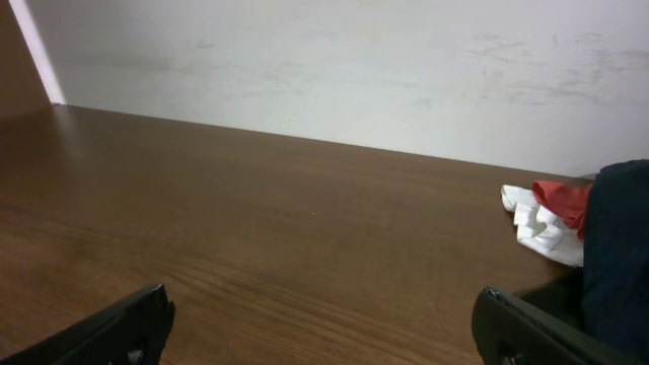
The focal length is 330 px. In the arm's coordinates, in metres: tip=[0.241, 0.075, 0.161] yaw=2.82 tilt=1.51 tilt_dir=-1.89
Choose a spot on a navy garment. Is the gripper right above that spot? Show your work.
Navy garment: pixel (619, 252)
Spot straight below the gripper: below the image
Error right in the image: about 0.272 m
Error up in the image: about 0.170 m
Image right, in the arm's axes = (cos(yaw), sin(yaw)) = (cos(2.82), sin(2.82)) = (-0.949, 0.316)
Image up, in the arm's axes = (-sin(yaw), cos(yaw)) = (-0.316, -0.949)
Move = error right * image right + error up * image up = 0.272 * (-0.949, 0.316) + 0.170 * (-0.316, -0.949) = (-0.312, -0.075) m
Target = tip + move = (0.241, 0.075) + (-0.312, -0.075) = (-0.071, 0.000) m
Length of the move = sqrt((-0.312)^2 + (-0.075)^2) = 0.321 m
Lined up (within 0.02 m)? 0.321 >= 0.02, so no
